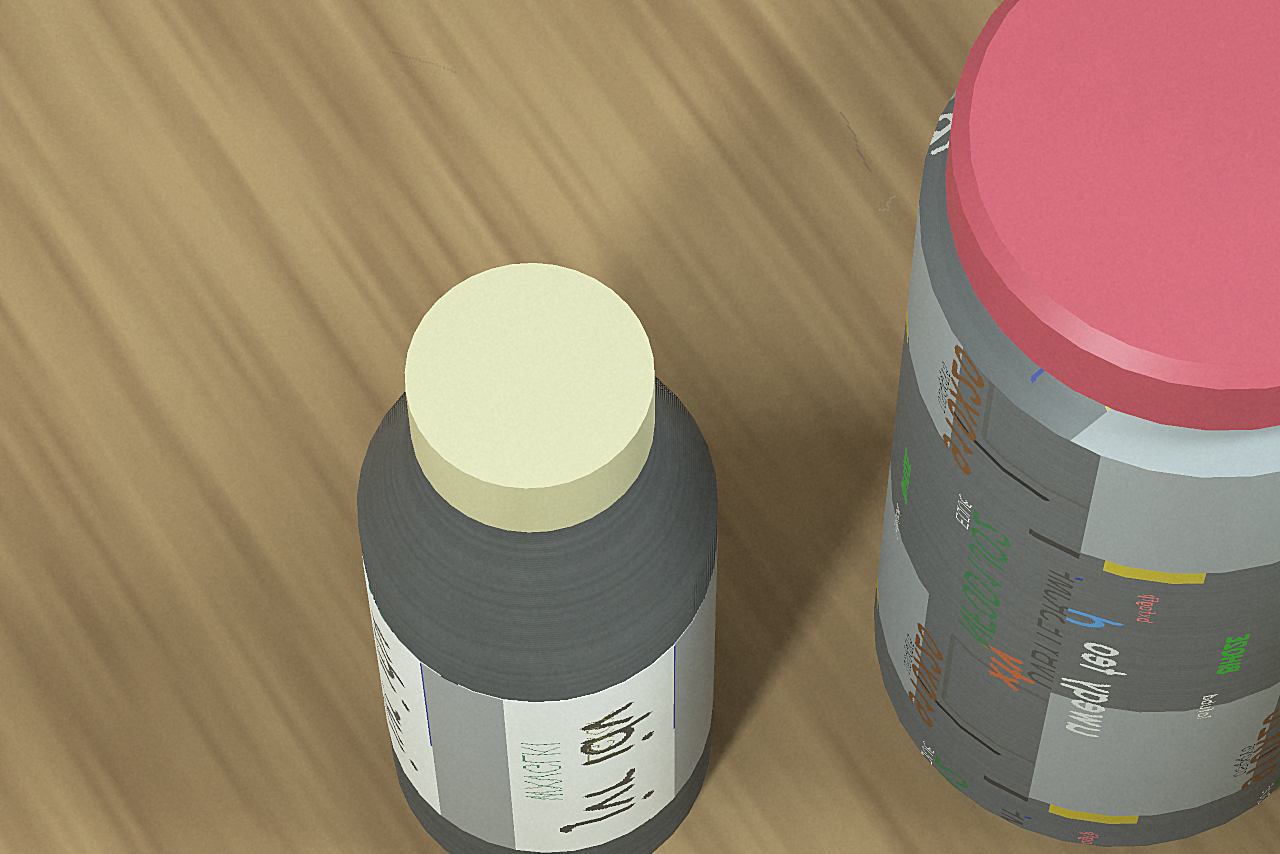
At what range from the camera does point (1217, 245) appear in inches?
20.16

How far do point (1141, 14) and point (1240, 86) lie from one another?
1.5 centimetres

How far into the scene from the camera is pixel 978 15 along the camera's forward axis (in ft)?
2.298

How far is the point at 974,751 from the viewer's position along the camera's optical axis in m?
0.624

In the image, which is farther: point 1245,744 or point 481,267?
point 481,267

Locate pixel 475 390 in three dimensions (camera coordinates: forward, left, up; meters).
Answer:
(0.540, 0.020, 0.004)

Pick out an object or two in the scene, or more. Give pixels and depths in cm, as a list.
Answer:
- bottle (541,573): 55.4 cm

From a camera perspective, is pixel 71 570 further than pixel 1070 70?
Yes

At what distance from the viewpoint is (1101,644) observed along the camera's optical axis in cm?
57.1

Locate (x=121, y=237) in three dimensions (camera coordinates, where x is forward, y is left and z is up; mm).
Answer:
(685, 79, 29)

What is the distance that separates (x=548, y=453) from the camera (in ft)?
1.761

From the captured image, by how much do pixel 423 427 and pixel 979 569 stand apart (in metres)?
0.079

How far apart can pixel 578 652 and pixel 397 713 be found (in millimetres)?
54

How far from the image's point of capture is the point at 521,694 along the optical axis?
57.4cm

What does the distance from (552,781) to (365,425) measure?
0.089m

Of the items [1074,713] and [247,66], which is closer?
[1074,713]

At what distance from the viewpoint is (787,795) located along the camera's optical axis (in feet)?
2.120

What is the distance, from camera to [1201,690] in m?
0.583
